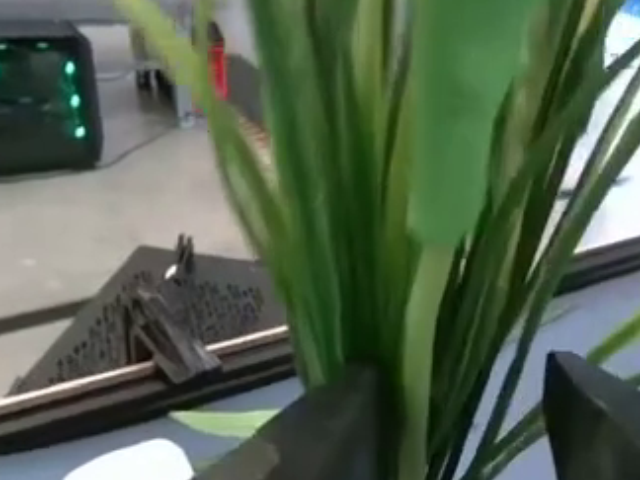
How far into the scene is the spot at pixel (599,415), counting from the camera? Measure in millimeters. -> Depth: 77 mm.
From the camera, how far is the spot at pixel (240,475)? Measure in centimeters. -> I'd say 6.5 cm.
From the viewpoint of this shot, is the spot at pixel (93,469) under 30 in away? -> Yes
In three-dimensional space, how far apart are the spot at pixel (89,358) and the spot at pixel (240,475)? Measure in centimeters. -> About 75.3 cm.
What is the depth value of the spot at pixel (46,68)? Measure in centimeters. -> I'd say 235.1 cm.
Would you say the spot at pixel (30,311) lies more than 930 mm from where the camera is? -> Yes
